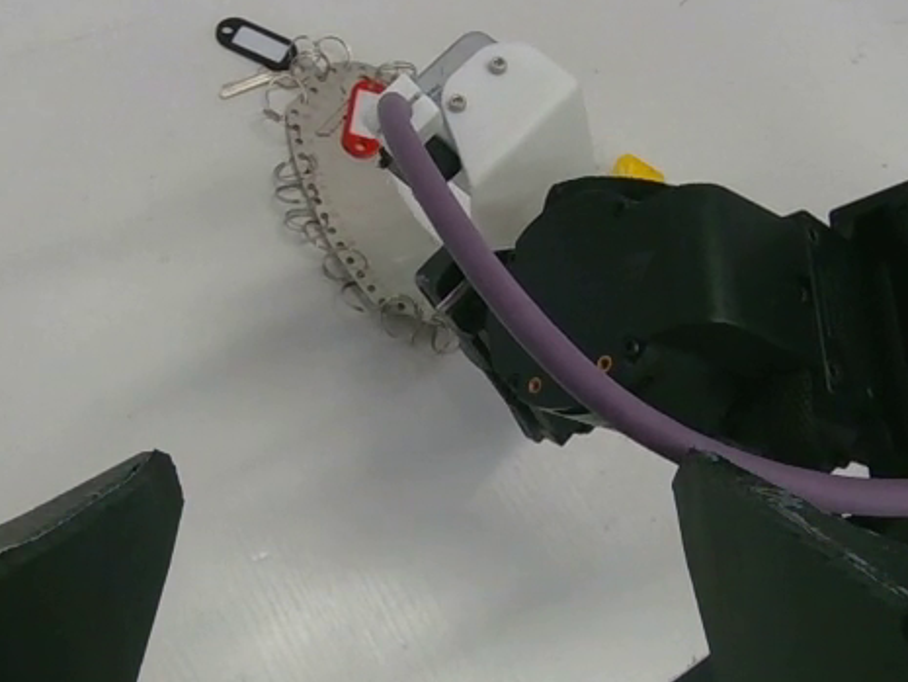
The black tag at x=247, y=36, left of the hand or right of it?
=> Left.
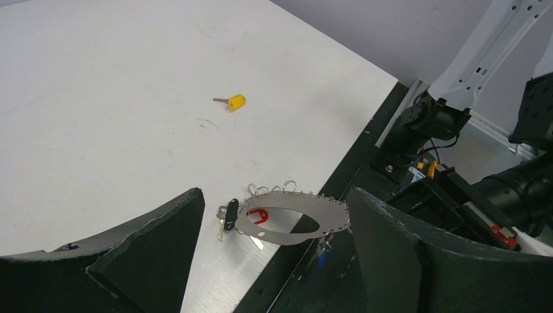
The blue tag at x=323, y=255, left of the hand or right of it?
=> Right.
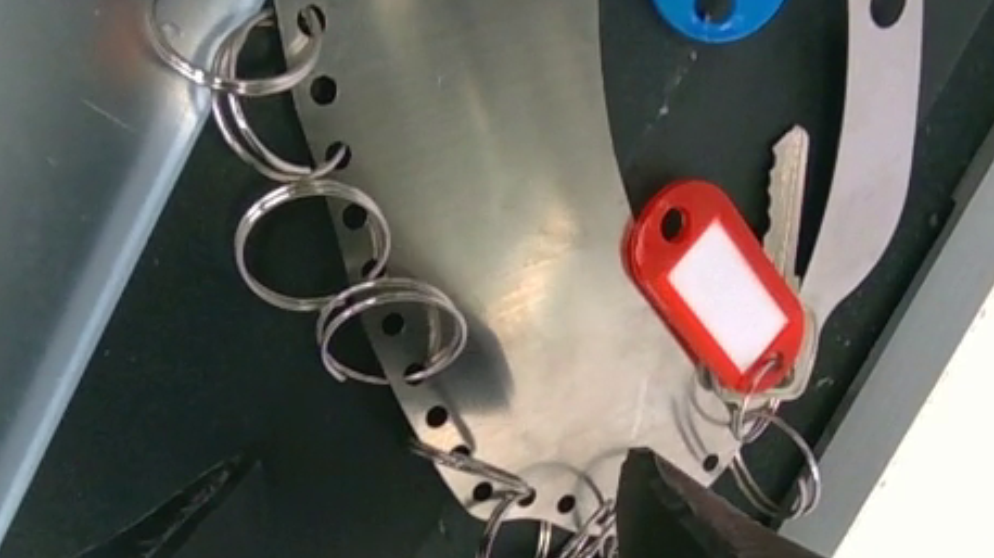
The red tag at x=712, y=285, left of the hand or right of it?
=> Right.
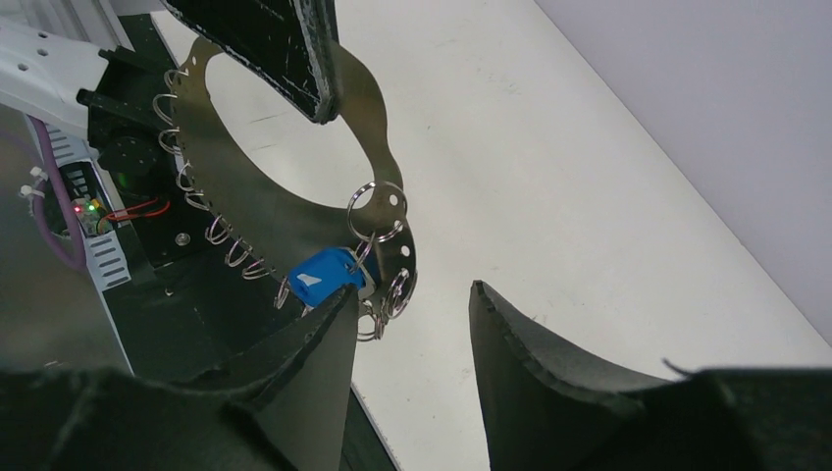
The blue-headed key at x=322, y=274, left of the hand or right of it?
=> Left.
